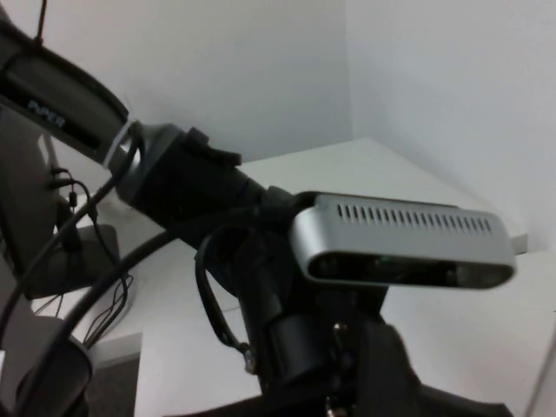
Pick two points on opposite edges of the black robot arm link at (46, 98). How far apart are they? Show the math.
Actual size ≈ 4.2 cm
Edge pixels: (33, 121), (70, 62)
Size in the image = √((70 - 33)² + (121 - 62)²) = 70 px
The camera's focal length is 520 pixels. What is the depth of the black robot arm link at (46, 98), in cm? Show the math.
Depth = focal length · actual size / size in the image = 520 · 4.2 / 70 = 31.2 cm
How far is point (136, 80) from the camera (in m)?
1.14
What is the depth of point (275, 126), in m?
1.23
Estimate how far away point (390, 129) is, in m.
1.05
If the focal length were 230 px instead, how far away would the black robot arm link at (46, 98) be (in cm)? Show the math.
Depth = focal length · actual size / size in the image = 230 · 4.2 / 70 = 13.8 cm
